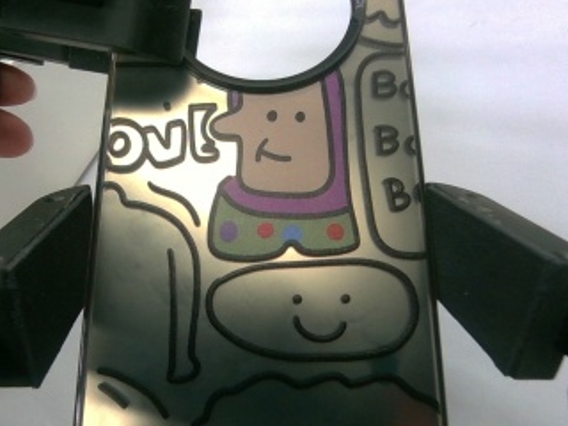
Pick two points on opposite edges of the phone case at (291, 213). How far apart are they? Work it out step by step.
Actual size ≈ 7.4 cm
Edge pixels: (98, 213), (421, 213)
Size in pixels = 421 − 98 = 323 px
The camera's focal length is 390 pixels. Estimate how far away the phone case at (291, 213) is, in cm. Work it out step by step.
Distance from the camera = focal length × actual size ÷ size in pixels = 390 × 7.4 ÷ 323 = 8.9 cm
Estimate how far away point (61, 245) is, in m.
0.078
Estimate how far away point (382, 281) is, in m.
0.084
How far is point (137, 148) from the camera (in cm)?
9.3
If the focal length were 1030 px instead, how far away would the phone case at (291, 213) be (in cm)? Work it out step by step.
Distance from the camera = focal length × actual size ÷ size in pixels = 1030 × 7.4 ÷ 323 = 23.6 cm
